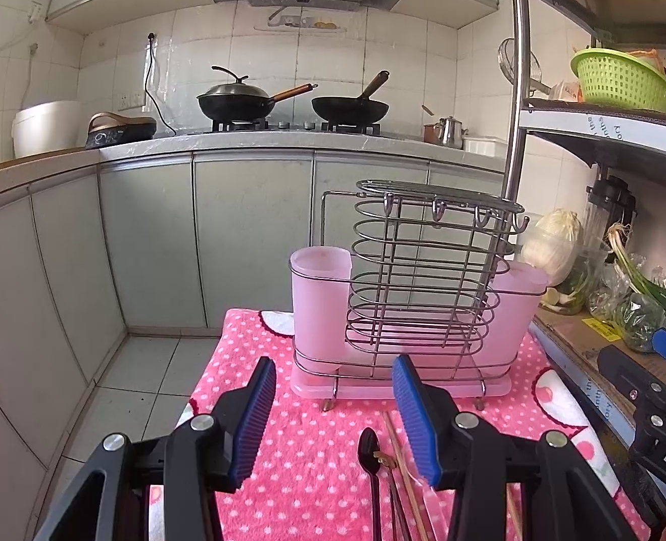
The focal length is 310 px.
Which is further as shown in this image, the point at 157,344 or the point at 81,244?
the point at 157,344

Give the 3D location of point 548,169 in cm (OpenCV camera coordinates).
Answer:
(74.2, -36.0, 84.9)

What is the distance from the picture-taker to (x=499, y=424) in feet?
0.97

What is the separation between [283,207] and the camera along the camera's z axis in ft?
3.25

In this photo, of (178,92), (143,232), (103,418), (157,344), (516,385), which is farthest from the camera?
(178,92)

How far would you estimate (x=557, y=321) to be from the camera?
466 mm

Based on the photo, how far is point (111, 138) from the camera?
31.58 inches

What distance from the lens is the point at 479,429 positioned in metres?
0.07

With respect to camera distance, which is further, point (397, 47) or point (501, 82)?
point (397, 47)

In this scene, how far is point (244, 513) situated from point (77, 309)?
92.2 centimetres

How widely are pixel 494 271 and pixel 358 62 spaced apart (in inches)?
57.50

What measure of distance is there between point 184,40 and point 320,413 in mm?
1705

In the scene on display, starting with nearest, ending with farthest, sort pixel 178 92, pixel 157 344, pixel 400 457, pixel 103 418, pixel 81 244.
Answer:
pixel 400 457 → pixel 103 418 → pixel 81 244 → pixel 157 344 → pixel 178 92

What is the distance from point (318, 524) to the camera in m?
0.20

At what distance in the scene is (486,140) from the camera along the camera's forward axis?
1.05 meters

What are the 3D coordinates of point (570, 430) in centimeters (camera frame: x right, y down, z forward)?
(29.5, 19.5, 26.4)

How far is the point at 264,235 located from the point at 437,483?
1.01 meters

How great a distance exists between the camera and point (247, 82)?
1.27 meters

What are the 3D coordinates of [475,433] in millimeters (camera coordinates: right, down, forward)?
(37, 42, 68)

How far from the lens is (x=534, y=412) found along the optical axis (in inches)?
12.07

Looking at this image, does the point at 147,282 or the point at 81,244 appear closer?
the point at 81,244

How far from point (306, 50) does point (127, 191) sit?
3.438ft

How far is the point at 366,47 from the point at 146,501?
1.70 m
